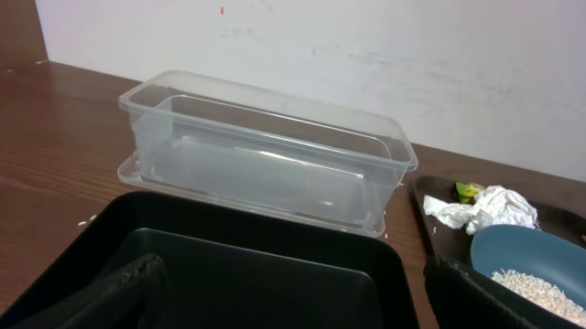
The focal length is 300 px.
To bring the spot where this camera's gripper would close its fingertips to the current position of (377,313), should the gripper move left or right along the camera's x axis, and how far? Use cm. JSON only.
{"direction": "right", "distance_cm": 7.5}

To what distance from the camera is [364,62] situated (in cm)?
55.1

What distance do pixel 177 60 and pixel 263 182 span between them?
37.9 centimetres

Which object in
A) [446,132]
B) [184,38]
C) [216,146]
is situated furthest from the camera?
[446,132]

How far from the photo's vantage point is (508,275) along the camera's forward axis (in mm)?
334

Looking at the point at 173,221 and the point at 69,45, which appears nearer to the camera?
the point at 173,221

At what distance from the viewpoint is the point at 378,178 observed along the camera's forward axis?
0.322 metres

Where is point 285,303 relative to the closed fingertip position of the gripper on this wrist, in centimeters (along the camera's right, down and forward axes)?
(-0.8, 8.6, 16.1)

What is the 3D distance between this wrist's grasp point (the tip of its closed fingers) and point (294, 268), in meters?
0.207

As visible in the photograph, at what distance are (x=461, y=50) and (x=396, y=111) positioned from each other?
15.3 cm

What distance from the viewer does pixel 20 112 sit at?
430mm

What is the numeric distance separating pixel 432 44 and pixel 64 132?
601 millimetres

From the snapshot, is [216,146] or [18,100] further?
[18,100]

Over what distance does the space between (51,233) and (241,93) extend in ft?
0.859

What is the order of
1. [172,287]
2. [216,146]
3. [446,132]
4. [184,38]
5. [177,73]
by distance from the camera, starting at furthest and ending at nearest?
[446,132], [184,38], [177,73], [216,146], [172,287]

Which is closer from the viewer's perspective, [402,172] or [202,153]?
[402,172]

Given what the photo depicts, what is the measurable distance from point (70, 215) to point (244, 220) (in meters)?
0.176

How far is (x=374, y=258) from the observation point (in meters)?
0.290

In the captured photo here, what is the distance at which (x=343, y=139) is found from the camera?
419mm

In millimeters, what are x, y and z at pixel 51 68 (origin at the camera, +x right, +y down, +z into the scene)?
(-483, -193, 582)

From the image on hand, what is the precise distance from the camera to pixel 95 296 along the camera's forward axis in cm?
6.6

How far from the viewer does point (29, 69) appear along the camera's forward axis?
555 millimetres

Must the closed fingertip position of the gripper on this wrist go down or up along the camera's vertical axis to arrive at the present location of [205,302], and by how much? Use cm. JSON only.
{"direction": "down", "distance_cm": 8.0}

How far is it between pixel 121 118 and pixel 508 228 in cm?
56.0

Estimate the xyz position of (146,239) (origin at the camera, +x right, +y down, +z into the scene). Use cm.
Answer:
(-14.3, 7.2, 28.4)

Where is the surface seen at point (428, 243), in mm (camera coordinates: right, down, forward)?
(163, 96, 365)

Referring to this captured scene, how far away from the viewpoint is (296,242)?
0.963 ft
